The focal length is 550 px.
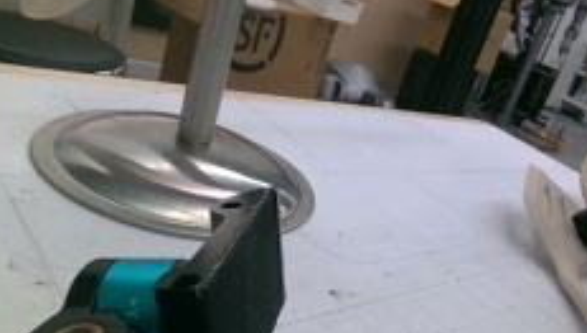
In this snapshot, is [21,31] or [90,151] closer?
[90,151]

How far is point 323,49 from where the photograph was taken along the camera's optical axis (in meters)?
2.063

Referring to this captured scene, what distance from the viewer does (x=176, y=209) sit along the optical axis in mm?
273

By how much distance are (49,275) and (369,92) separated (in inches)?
96.74

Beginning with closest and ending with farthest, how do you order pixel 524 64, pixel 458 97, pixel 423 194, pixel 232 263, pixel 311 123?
1. pixel 232 263
2. pixel 423 194
3. pixel 311 123
4. pixel 458 97
5. pixel 524 64

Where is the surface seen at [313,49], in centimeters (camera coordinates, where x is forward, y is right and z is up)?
(202.3, 8.1, 41.7)

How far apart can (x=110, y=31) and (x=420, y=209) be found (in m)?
1.761

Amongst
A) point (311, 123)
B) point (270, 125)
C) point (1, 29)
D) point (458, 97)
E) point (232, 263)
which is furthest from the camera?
point (458, 97)

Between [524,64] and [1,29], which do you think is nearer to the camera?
[1,29]

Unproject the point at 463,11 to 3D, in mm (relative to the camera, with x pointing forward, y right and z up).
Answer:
(1424, 449, 409)

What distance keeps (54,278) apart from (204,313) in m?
0.164

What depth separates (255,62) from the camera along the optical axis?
6.190ft

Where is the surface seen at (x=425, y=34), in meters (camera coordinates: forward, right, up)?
(3.192, 0.776, 0.773)

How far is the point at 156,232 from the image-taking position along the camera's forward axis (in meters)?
0.259

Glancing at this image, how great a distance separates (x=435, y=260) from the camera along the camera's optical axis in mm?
310

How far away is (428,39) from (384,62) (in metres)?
0.306

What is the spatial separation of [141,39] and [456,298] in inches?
97.03

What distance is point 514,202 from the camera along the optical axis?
1.482 ft

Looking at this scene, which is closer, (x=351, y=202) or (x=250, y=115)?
(x=351, y=202)

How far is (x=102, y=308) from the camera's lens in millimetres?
76

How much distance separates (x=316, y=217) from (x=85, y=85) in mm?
190

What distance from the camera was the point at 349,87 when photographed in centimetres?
257.6

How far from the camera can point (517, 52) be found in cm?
336.2
